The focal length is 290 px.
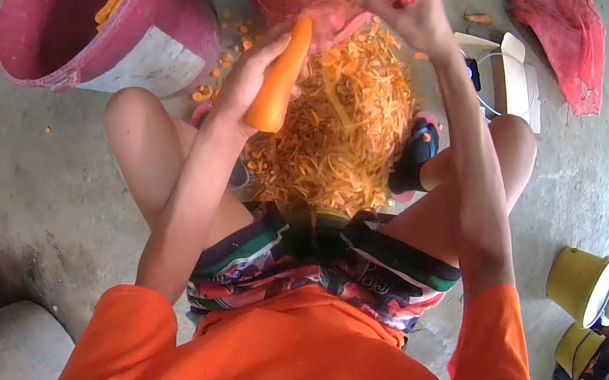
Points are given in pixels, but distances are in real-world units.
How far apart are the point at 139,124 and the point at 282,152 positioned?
498mm

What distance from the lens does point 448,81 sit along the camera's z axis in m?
0.302

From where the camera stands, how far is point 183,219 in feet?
1.059

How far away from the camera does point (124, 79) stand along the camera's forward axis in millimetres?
473

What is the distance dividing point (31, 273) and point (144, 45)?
131.6 centimetres

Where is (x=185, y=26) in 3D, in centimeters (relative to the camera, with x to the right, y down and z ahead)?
(-24.2, -35.6, 51.8)

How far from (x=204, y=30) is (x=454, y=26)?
0.797 m

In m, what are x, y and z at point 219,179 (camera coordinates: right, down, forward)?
(-0.102, -0.012, 0.338)

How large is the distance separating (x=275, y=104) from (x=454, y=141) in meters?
0.224

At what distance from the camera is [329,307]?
15.31 inches

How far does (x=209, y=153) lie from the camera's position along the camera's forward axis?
0.313 metres

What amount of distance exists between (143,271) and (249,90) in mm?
263

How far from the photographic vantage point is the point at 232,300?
408mm

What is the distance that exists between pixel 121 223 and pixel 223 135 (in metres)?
0.789

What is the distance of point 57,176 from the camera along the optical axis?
0.836m

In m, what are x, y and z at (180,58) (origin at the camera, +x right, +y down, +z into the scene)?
(-0.270, -0.302, 0.569)

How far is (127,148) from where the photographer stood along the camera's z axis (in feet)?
1.108

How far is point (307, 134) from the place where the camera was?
76.7 cm
